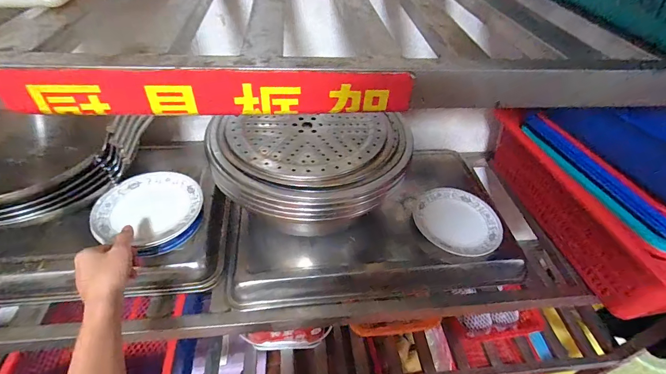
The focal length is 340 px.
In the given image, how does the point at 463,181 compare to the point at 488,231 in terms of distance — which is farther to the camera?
the point at 463,181

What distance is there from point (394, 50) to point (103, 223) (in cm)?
52.7

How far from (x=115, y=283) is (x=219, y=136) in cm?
27.0

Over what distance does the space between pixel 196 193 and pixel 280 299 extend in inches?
9.64

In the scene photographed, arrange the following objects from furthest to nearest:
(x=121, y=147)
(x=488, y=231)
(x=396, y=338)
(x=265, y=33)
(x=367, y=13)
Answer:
(x=396, y=338) → (x=488, y=231) → (x=121, y=147) → (x=367, y=13) → (x=265, y=33)

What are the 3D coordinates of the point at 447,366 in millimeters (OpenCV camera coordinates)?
(416, 656, 1234)

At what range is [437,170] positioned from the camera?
0.785 metres

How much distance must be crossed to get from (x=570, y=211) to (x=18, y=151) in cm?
104.3

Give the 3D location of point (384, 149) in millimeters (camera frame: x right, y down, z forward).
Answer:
(88, -65, 580)

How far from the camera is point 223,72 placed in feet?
0.888

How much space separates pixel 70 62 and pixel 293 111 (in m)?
0.175

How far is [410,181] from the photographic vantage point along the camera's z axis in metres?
0.771

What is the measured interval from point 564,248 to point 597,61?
1.370 feet

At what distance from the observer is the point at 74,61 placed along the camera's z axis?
262 mm

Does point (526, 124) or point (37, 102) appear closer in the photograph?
point (37, 102)

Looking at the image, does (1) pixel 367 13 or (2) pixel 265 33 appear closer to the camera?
(2) pixel 265 33

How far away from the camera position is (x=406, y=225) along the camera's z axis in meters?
0.682

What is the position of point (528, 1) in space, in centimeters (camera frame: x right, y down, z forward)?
(30.2, -28.7, 52.3)

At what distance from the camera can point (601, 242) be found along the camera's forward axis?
0.583 meters

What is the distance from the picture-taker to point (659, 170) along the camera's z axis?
759mm

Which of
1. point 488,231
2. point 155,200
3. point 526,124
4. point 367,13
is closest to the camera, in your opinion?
point 367,13

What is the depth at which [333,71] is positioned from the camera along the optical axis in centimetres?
28.3

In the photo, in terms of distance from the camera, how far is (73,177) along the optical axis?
56.5 cm
